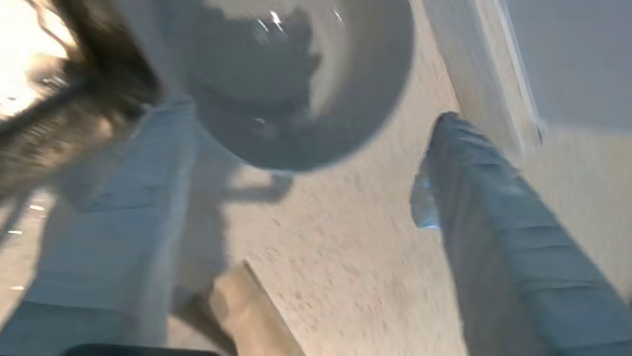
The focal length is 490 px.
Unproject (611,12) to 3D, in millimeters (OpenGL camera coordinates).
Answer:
(131, 74, -227)

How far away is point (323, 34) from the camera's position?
268 mm

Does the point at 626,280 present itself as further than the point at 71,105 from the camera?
Yes

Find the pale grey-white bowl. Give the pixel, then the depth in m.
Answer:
(303, 27), 0.262 m

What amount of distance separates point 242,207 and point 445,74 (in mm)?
151

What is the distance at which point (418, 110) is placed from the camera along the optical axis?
1.018ft

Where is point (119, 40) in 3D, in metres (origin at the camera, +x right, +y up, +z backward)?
(-0.096, 0.067, -0.227)

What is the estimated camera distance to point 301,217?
292mm

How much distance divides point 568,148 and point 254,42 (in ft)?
0.82

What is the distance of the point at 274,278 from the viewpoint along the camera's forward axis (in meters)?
0.29

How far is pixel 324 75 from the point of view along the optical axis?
0.899 feet

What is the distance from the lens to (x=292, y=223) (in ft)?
0.95

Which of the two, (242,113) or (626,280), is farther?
(626,280)

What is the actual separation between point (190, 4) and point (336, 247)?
6.51 inches

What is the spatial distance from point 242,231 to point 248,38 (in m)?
0.11

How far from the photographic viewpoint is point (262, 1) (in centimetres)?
24.9

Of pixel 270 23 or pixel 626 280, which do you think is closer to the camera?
pixel 270 23

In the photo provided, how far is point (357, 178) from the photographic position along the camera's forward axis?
30.2 cm
